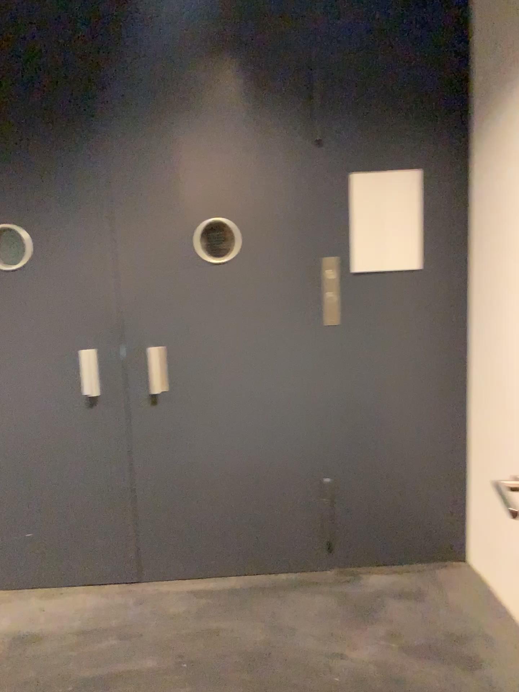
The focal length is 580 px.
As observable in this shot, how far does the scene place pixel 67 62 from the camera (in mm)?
2162

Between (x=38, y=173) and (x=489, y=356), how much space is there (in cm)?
191

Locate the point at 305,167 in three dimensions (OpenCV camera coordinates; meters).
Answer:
(0.18, -0.69, 2.27)

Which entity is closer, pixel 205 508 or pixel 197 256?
pixel 197 256

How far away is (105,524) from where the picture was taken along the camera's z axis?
2500 mm

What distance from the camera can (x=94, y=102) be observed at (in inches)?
87.0

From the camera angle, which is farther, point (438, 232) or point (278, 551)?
point (278, 551)

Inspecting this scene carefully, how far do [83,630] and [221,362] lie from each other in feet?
3.88

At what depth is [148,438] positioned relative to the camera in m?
2.44

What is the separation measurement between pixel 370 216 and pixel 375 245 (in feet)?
0.40

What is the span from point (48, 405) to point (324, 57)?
1774mm

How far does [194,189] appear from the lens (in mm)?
2281

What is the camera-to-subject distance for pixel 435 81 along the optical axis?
7.32ft

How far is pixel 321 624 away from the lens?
2.19 meters

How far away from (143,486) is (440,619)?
1288 millimetres

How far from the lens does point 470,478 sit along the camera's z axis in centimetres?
251

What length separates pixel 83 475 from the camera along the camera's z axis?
2455 millimetres

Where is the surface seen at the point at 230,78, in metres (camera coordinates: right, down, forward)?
(-0.12, -1.02, 2.21)

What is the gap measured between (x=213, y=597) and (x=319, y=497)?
0.60m

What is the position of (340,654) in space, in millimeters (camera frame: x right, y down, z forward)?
(284, 1100, 2041)
